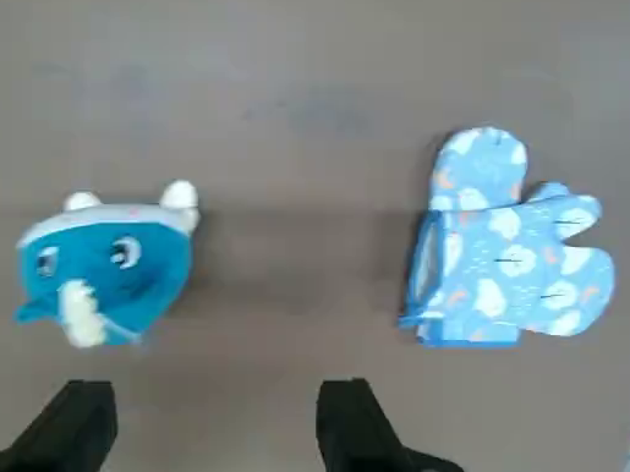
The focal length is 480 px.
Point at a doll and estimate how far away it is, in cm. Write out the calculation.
Position in the image: (105, 275)
Endpoints: (18, 274), (193, 259)
Span in the image = √((193 - 18)² + (274 - 259)²) = 176 px
True span ≈ 13.9 cm
Depth = focal length × true span / span in the image = 480 × 13.9 / 176 = 37.9 cm
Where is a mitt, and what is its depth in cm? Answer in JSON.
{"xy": [498, 245], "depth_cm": 52.3}
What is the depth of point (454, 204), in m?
0.532
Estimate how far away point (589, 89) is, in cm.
53.8
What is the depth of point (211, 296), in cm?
55.1
